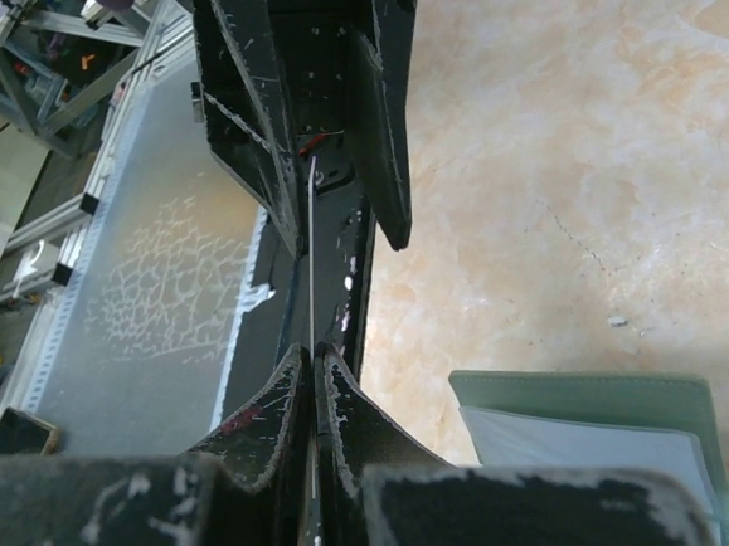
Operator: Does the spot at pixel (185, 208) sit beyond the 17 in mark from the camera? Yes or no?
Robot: yes
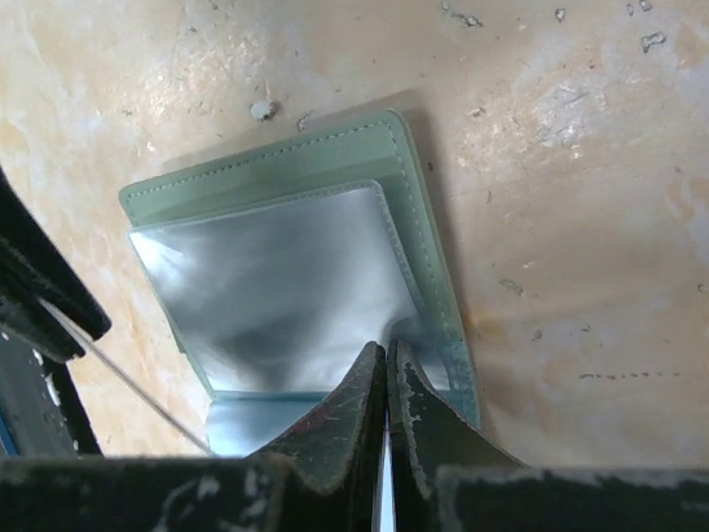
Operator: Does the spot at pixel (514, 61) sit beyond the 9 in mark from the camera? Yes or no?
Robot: no
